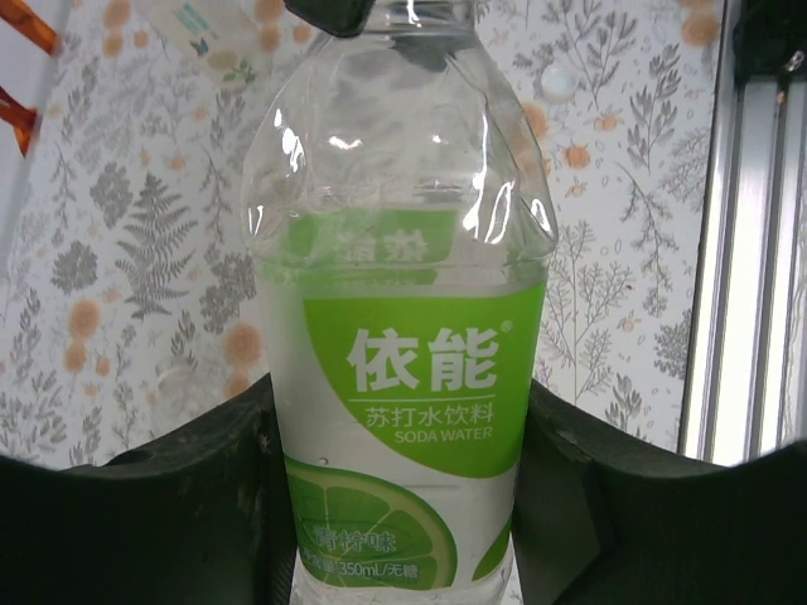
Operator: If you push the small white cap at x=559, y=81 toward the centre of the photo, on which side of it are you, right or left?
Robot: Right.
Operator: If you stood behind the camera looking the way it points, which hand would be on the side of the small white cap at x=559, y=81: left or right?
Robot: Right.
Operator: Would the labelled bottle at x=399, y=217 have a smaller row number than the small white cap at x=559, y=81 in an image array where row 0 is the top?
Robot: No.
